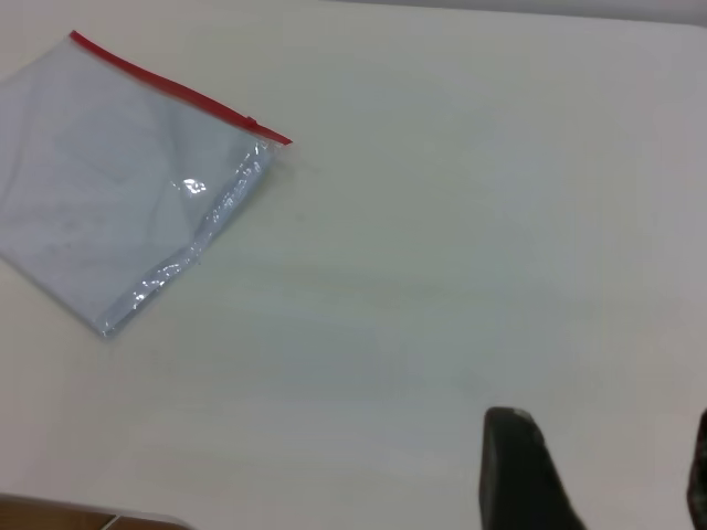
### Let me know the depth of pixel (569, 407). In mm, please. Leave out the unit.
493

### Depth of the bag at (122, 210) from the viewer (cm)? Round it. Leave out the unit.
61

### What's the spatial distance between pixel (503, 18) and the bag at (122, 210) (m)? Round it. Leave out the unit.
0.45

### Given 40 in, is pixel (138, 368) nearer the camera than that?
yes

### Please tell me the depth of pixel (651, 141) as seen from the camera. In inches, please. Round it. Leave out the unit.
25

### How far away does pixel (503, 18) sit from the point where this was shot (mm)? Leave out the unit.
734

